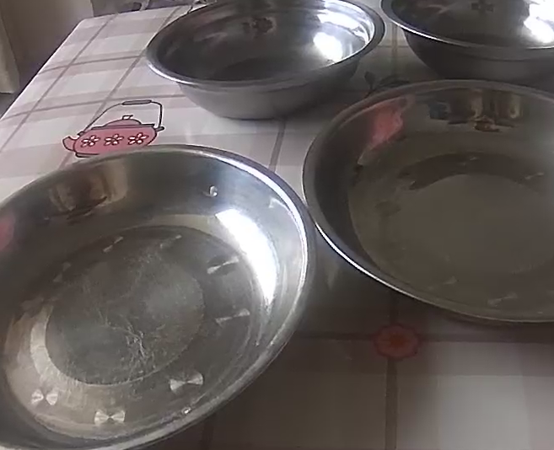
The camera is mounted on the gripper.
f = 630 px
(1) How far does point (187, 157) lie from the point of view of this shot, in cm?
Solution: about 33.3 cm
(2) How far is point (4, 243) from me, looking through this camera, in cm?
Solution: about 32.0 cm
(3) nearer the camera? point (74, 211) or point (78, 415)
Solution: point (78, 415)
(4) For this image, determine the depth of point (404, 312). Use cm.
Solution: about 28.5 cm
